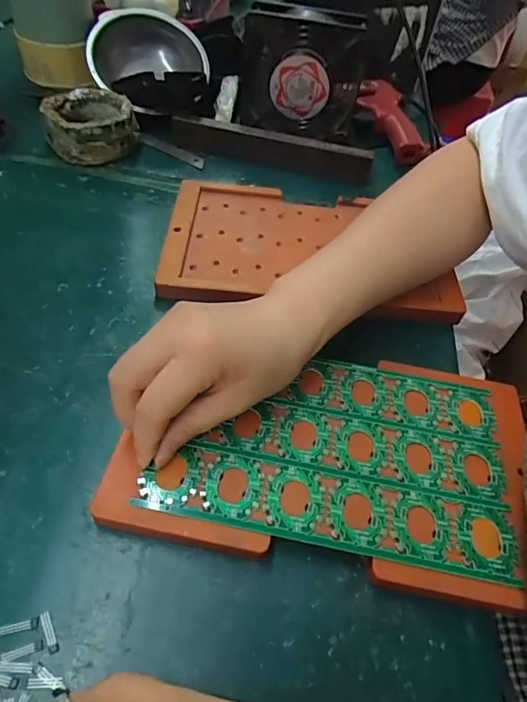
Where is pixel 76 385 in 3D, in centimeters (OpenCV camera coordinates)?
(-12.1, 2.2, 29.5)

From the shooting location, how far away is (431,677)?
0.704 ft

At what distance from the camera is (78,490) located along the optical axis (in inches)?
9.99

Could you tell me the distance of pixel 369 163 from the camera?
0.463 metres

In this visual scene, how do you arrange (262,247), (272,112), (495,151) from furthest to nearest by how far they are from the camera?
(272,112) → (262,247) → (495,151)

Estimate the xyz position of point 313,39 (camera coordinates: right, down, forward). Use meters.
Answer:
(0.048, -0.297, 0.437)

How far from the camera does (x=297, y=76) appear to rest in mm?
456

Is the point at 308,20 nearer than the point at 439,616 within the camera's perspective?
No

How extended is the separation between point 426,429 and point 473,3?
1294 mm

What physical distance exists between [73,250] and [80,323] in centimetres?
7.7

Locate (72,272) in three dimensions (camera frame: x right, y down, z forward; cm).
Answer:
(-14.8, -6.1, 35.5)

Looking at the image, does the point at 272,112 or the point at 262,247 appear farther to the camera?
the point at 272,112

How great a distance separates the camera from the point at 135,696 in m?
0.174

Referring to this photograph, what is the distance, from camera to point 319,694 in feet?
0.678

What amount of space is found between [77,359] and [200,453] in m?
0.116

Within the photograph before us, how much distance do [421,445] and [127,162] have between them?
1.252 feet

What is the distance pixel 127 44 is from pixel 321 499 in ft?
1.729

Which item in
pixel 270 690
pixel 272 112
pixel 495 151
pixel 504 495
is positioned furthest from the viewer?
pixel 272 112

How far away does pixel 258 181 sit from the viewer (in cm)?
48.1

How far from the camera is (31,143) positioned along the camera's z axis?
458 mm

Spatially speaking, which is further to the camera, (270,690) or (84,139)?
(84,139)

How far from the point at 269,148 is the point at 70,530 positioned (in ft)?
1.275

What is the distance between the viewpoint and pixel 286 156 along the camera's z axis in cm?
46.5
